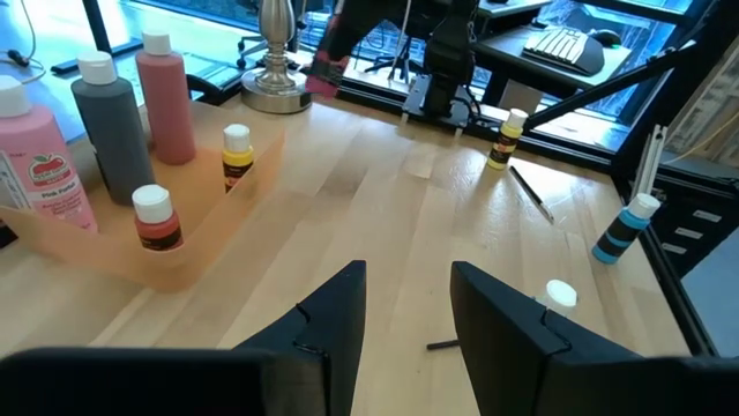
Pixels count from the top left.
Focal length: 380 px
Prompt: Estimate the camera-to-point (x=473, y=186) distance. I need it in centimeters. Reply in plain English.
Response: From where the picture was taken, point (x=473, y=186) is about 58.8 centimeters away.

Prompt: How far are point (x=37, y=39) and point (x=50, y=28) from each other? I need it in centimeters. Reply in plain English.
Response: Measured in 3D, the distance from point (x=37, y=39) to point (x=50, y=28) is 23.5 centimeters.

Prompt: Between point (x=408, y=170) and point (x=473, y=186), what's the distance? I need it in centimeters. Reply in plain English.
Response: The 3D distance between point (x=408, y=170) and point (x=473, y=186) comes to 10.6 centimeters.

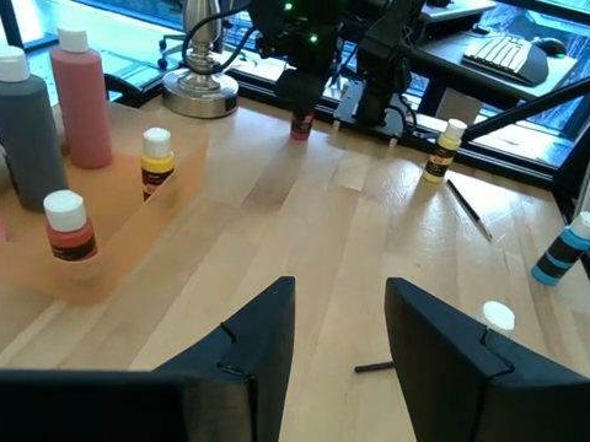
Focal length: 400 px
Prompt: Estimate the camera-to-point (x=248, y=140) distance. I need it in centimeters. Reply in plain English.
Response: From where the picture was taken, point (x=248, y=140) is about 63.6 centimeters away.

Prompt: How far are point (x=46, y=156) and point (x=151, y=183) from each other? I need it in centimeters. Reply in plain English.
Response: Measured in 3D, the distance from point (x=46, y=156) to point (x=151, y=183) is 10.3 centimeters.

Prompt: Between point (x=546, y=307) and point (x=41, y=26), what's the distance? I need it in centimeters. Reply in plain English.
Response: The 3D distance between point (x=546, y=307) and point (x=41, y=26) comes to 363.6 centimeters.

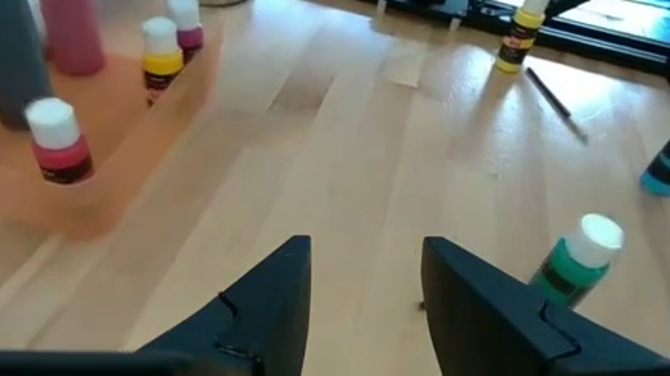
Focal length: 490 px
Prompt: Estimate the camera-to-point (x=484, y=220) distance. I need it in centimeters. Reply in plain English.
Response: From where the picture was taken, point (x=484, y=220) is about 43.4 centimeters away.

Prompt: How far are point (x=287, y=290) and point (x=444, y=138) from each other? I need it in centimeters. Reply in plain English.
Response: Measured in 3D, the distance from point (x=287, y=290) to point (x=444, y=138) is 45.1 centimeters.

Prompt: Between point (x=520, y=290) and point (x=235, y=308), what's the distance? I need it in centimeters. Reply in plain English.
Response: The 3D distance between point (x=520, y=290) and point (x=235, y=308) comes to 4.5 centimeters.

